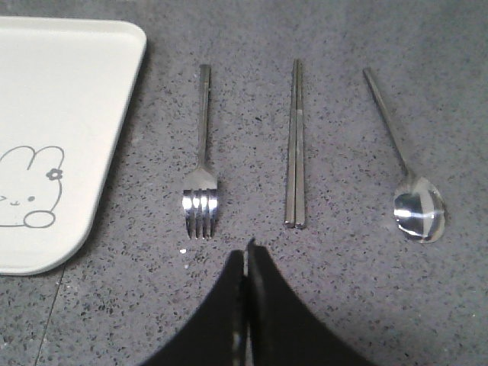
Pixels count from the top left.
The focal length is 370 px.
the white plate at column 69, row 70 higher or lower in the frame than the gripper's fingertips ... Higher
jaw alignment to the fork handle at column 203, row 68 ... Left: 4.1 centimeters / up: 4.0 centimeters
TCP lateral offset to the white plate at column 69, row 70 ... Left: 16.4 centimeters
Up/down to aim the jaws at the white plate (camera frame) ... Up
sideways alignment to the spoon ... Right: 12.1 centimeters
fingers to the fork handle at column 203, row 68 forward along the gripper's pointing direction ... 27.0 centimeters
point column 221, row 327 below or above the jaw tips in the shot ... Below
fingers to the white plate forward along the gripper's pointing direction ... 26.0 centimeters
